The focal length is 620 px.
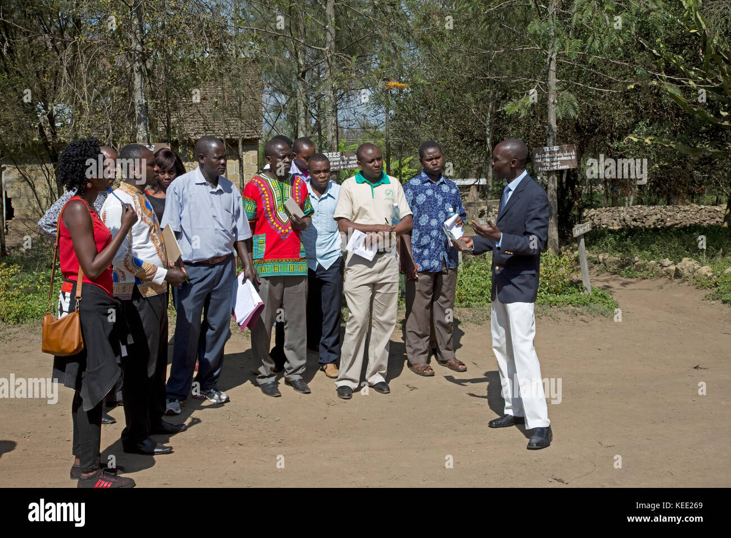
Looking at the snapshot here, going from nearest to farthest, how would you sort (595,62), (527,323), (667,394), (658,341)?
(527,323) → (667,394) → (658,341) → (595,62)

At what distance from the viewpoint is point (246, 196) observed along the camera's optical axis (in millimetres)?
5961

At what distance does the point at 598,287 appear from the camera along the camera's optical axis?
10.7 meters

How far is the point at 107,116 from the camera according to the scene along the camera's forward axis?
8875 millimetres

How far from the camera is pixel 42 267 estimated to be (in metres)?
12.1

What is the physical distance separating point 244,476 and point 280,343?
2595mm

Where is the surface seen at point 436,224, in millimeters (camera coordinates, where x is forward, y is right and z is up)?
(6703, 763, 480)

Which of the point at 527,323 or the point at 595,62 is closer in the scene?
the point at 527,323

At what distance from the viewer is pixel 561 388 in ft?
20.1

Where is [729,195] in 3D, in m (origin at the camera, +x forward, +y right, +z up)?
(14.19, 8.26, 1.67)

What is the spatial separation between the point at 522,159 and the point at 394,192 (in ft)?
5.08

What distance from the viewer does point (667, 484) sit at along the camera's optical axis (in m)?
4.02

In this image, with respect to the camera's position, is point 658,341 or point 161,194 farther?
point 658,341

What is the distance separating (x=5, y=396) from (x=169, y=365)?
1.59 metres

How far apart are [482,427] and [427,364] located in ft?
5.28

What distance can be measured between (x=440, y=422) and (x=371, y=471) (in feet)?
3.86

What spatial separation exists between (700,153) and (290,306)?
1007 cm

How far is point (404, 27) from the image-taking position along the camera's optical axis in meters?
11.3

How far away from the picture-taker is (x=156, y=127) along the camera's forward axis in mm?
10477

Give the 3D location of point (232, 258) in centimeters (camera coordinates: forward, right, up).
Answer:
(567, -121, 9)

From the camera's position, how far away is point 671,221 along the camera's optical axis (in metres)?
16.8
